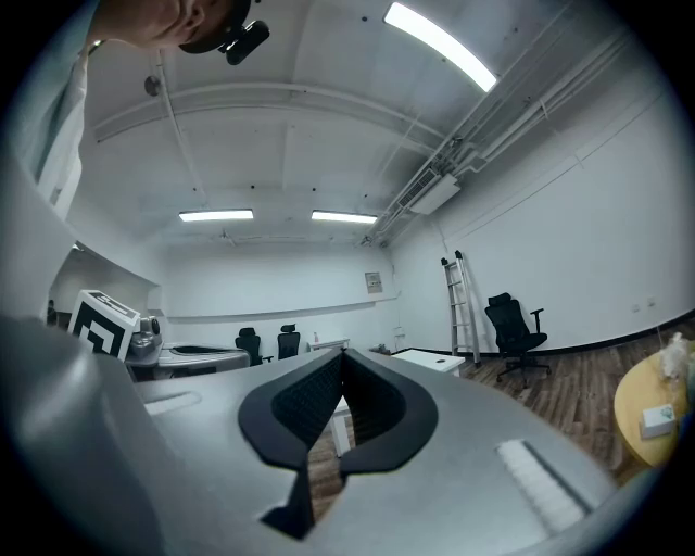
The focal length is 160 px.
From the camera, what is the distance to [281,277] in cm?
317.0

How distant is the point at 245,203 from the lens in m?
2.38

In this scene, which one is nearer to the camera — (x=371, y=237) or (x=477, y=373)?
(x=477, y=373)

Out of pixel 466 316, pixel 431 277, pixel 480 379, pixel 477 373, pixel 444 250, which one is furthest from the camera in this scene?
pixel 431 277

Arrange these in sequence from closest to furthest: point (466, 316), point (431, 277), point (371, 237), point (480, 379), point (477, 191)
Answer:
1. point (480, 379)
2. point (477, 191)
3. point (466, 316)
4. point (431, 277)
5. point (371, 237)

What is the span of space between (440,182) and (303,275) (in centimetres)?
293.7

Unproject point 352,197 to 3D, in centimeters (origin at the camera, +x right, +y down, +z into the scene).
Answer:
(9.1, -135.1, 279.6)

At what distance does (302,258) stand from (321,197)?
54.12 inches

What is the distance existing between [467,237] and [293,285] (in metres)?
3.27

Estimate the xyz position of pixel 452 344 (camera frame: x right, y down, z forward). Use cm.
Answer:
(167.8, 116.7, 222.6)

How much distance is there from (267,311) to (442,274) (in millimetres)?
3338

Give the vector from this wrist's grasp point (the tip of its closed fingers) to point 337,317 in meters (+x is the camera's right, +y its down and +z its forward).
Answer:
(-0.206, 0.907, 3.243)

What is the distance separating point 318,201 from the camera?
107.50 inches

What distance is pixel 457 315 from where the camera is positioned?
2445mm

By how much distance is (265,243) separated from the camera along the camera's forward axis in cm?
324.2

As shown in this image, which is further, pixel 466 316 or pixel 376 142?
pixel 466 316

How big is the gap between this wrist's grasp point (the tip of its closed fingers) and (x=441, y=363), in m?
1.01

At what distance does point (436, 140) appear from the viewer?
1837 mm

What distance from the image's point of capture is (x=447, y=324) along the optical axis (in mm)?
2615

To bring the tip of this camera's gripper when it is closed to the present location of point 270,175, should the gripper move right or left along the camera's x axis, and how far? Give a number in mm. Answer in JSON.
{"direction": "left", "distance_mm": 1110}

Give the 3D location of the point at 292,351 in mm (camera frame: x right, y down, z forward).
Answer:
(-912, 1326, 2497)

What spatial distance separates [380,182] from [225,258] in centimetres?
331.4

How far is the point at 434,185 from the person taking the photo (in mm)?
2069

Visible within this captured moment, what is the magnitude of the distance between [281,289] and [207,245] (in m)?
1.86

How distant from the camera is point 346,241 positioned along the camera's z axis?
3887mm

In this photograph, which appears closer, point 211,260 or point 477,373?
point 477,373

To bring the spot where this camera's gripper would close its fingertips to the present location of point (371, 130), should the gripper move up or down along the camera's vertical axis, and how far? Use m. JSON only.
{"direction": "up", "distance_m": 1.789}
